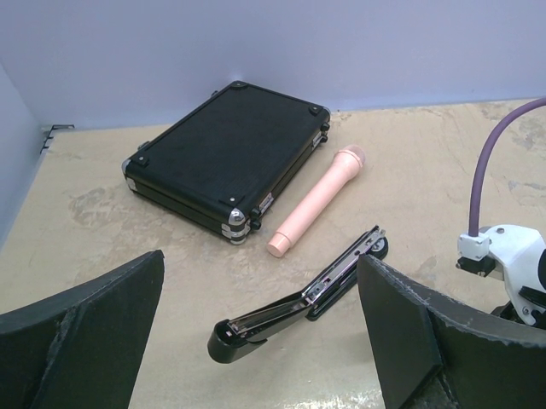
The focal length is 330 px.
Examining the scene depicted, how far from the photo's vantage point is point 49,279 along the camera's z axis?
40.9cm

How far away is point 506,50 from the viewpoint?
681mm

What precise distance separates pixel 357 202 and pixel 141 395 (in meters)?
0.374

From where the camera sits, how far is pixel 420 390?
0.086 meters

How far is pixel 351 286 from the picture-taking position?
0.416 m

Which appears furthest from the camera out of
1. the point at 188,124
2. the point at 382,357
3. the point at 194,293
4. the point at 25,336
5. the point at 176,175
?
the point at 188,124

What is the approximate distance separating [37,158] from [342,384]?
61.0cm

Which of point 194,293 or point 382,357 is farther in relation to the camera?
point 194,293

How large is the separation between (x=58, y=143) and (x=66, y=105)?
8.3cm

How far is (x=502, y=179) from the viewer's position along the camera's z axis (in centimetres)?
55.9

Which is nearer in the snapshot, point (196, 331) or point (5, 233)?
point (196, 331)

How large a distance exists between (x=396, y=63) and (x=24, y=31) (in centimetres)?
65.5

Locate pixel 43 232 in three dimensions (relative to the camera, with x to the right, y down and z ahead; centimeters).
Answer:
(-32.8, 3.5, 45.8)

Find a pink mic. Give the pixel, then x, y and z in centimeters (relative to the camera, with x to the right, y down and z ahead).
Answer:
(316,200), at (5.3, -0.9, 47.1)

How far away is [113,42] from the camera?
1.816 feet

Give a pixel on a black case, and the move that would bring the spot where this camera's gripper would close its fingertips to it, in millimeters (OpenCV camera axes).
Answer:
(226, 157), offset (-67, -97, 334)

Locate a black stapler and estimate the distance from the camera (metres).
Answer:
[299,294], 0.374 metres

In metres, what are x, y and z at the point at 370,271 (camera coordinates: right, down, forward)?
(0.036, 0.025, 0.131)

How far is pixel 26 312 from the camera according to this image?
0.081m

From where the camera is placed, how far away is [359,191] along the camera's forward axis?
0.529 meters
